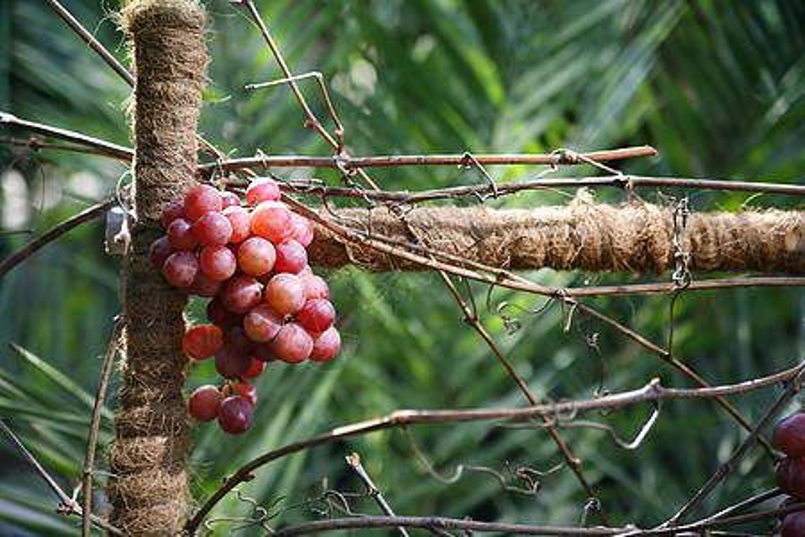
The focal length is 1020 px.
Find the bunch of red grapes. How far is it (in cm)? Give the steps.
Location: (245, 292)
Opposite edges: (228, 192), (249, 426)
Apparent span = √((249 − 228)² + (426 − 192)²) = 235 px
True span ≈ 13.6 cm
Distance from the camera = focal length × true span ÷ apparent span = 1020 × 13.6 ÷ 235 = 59.0 cm
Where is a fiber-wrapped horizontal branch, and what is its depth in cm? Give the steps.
Location: (575, 238)
Opposite edges: (317, 235), (804, 242)
Apparent span = √((804 − 317)² + (242 − 235)²) = 487 px
True span ≈ 33.9 cm
Distance from the camera = focal length × true span ÷ apparent span = 1020 × 33.9 ÷ 487 = 71.0 cm
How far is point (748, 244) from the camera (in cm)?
73.3
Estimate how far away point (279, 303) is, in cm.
57.8
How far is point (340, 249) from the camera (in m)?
0.679
